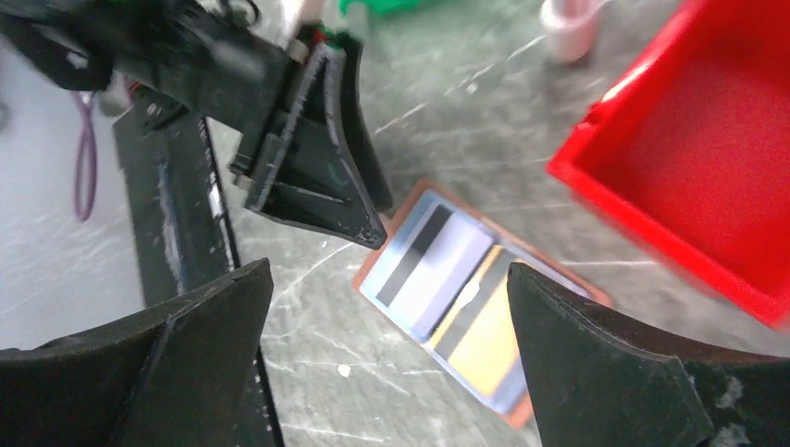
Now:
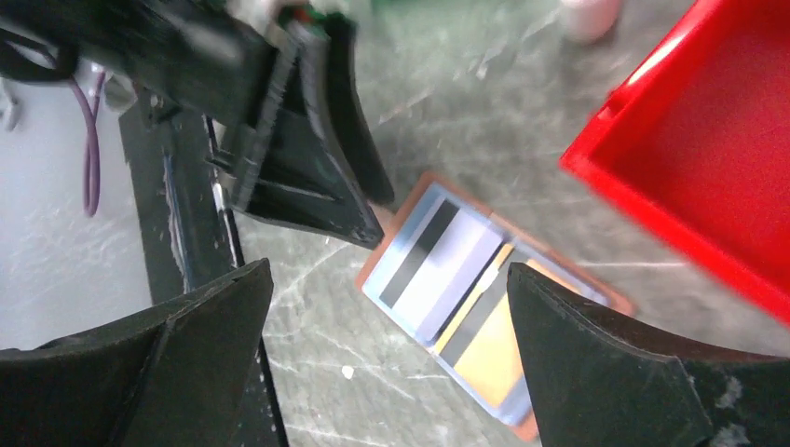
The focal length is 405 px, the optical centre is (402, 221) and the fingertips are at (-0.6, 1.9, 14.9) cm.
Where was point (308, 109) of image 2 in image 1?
[327, 117]
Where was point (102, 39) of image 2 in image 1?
[135, 50]
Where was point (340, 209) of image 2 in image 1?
[347, 211]
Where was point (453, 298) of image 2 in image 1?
[446, 297]
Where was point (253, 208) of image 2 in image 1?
[268, 208]
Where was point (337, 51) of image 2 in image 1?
[348, 66]
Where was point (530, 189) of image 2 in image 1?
[517, 195]
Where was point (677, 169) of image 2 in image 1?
[649, 176]
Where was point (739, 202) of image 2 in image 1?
[703, 205]
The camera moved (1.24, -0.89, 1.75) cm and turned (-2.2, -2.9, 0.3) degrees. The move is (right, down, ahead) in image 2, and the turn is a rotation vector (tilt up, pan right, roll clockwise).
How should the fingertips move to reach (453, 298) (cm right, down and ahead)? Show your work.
In image 1: (446, 297)
Lens distortion: small
Without the rotation = (446, 297) rotated by (2.2, 2.9, -0.3) degrees = (467, 281)
Shift in y = 281 - 298 = -17 px
Pixels from centre = 281 - 221 = 60 px
Depth = (focal length * move down - pixels from centre * move ahead) / shift = (405 * (-0.89) - 60 * 1.75) / (-17) = (-360.45 - 105) / (-17) = -465.45 / (-17) = 27.4 cm
Right of the camera = (x - centre x) * depth / focal length = (453 - 402) * 27.4 / 405 = 3.5 cm
Down from the camera = (y - centre y) * depth / focal length = (298 - 221) * 27.4 / 405 = 5.2 cm
Offset = (right, down, depth) - fingertips = (3.5, 5.2, 27.4) - (-0.6, 1.9, 14.9) = (4.1, 3.3, 12.5) cm
If I closed now, would that point be between the fingertips? no
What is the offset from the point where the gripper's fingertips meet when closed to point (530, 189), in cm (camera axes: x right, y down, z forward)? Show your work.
In image 1: (517, 195)
Lens distortion: small
Without the rotation = (517, 195) rotated by (2.2, 2.9, -0.3) degrees = (540, 178)
Shift in y = 178 - 189 = -11 px
Pixels from centre = 178 - 221 = -43 px
Depth = (focal length * move down - pixels from centre * move ahead) / shift = (405 * (-0.89) - (-43) * 1.75) / (-11) = (-360.45 - (-75.25)) / (-11) = -285.2 / (-11) = 25.9 cm
Right of the camera = (x - centre x) * depth / focal length = (530 - 402) * 25.9 / 405 = 8.2 cm
Down from the camera = (y - centre y) * depth / focal length = (189 - 221) * 25.9 / 405 = -2.0 cm
Offset = (right, down, depth) - fingertips = (8.2, -2.0, 25.9) - (-0.6, 1.9, 14.9) = (8.8, -3.9, 11.0) cm
If I closed now, would that point be between the fingertips? no
